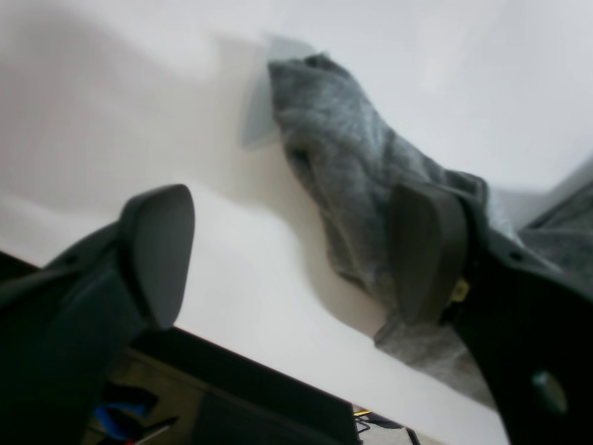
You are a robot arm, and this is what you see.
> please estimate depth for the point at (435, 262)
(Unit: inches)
From the lens, the point at (435, 262) is about 3.0 in away.
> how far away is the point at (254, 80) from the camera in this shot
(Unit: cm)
The camera sees the point at (254, 80) at a depth of 13.0 cm.
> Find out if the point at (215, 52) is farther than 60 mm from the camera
Yep
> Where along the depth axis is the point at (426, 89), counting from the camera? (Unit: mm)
The point at (426, 89) has a depth from the camera of 130 mm.
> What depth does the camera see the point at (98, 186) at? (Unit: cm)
Looking through the camera, the point at (98, 186) is about 13.9 cm away.
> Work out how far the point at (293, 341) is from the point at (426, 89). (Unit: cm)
From the point at (293, 341) to the point at (426, 89) it is 12.3 cm.
